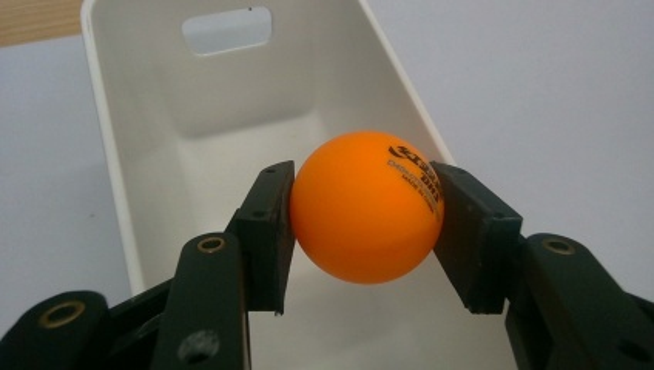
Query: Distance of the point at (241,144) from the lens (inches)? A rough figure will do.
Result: 8 in, roughly.
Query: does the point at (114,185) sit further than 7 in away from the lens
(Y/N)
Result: N
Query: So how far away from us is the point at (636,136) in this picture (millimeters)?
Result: It's 244 mm away.
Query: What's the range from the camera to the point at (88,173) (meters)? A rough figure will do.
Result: That's 0.19 m.
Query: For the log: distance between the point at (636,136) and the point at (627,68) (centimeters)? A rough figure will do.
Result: Roughly 7 cm in a straight line.
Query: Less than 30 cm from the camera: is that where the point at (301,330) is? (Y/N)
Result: Y
